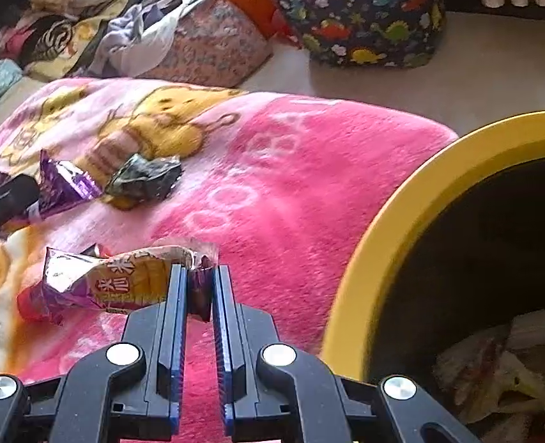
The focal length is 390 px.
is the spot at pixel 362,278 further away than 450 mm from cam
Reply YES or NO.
NO
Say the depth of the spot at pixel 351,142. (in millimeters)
291
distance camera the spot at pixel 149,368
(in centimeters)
7.8
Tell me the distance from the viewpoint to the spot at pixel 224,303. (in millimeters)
103
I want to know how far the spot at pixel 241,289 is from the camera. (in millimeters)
245
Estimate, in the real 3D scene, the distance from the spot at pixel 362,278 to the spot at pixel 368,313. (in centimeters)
1.7
